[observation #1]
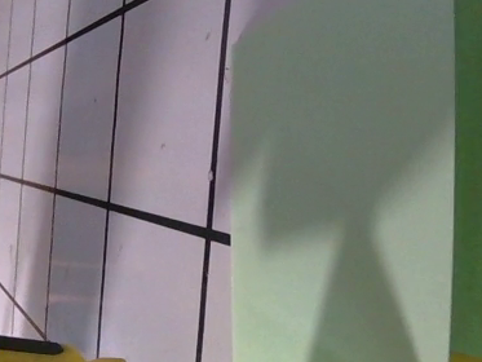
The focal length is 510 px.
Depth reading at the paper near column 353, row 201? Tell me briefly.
123 mm.

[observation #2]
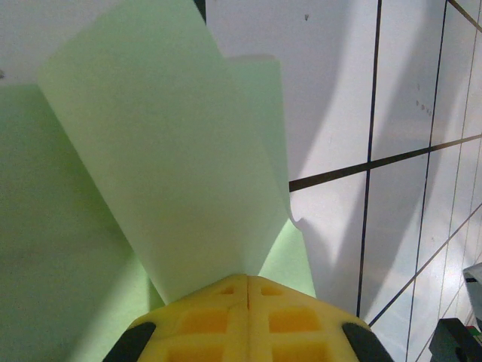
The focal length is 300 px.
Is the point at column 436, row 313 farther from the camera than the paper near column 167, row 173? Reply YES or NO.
YES

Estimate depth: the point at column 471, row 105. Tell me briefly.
289 mm from the camera.

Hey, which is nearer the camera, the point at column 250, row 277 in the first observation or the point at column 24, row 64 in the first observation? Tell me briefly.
The point at column 250, row 277 in the first observation, it seems.

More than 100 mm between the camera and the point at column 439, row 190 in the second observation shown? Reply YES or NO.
YES

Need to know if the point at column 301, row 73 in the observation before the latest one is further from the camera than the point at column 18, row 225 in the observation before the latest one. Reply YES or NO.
NO

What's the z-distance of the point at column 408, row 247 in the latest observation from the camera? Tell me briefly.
Maybe 212 mm.

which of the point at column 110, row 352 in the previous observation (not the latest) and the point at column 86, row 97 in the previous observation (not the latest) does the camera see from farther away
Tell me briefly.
It would be the point at column 86, row 97 in the previous observation (not the latest).

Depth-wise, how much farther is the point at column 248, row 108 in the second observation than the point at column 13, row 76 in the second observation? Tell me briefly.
Something like 36 mm.

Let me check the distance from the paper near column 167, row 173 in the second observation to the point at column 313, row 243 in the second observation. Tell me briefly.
Close to 79 mm.

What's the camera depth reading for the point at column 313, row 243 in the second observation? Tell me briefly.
Approximately 123 mm.

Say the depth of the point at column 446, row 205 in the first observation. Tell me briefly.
Depth: 101 mm.

